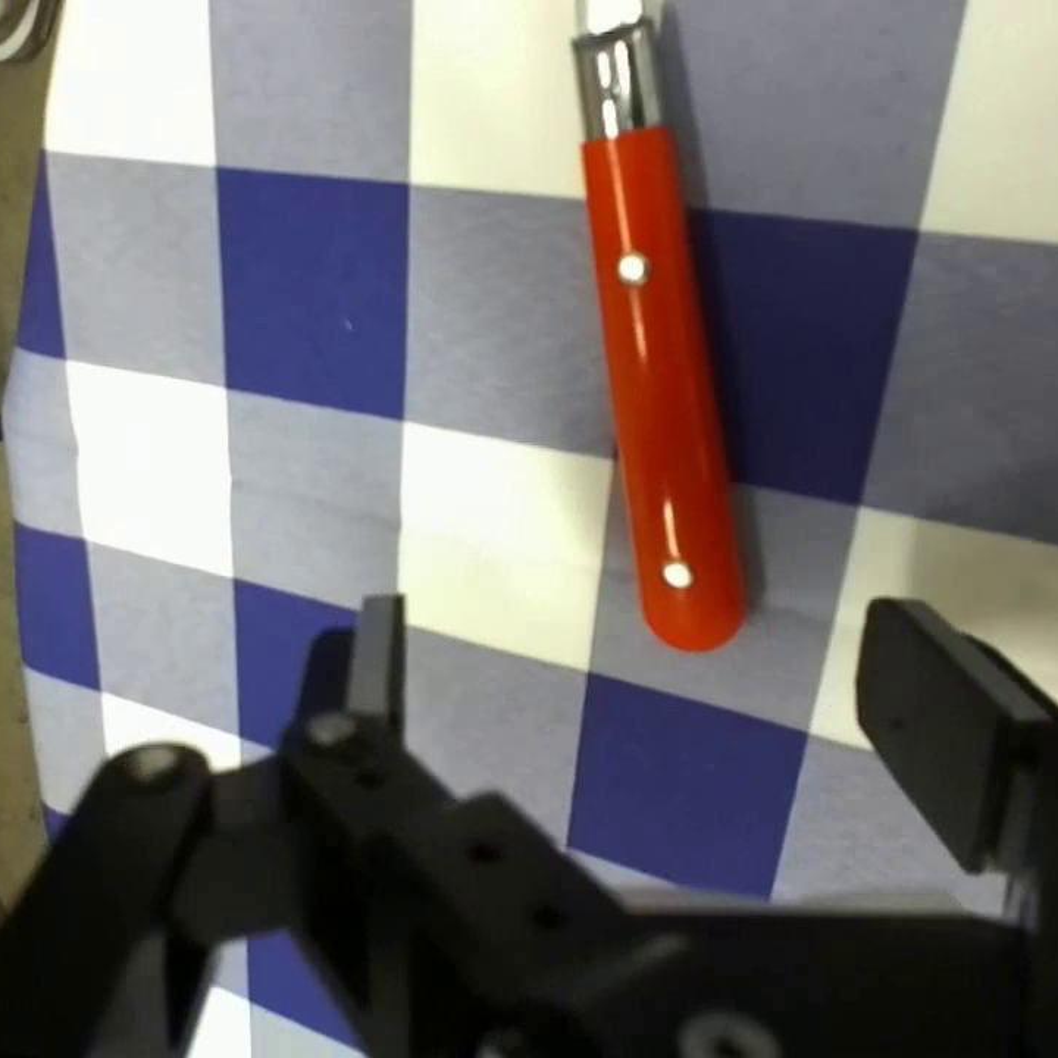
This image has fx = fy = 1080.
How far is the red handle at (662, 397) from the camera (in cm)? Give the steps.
True size: about 8.4 cm
Opposite edges: (624, 134), (700, 649)
Size in pixels = sqrt((700 - 624)^2 + (649 - 134)^2) = 521 px
Distance = focal length * true size / size in pixels = 1080 * 8.4 / 521 = 17.4 cm
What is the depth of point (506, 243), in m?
0.184
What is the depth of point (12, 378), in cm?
24.8
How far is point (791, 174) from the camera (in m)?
0.160
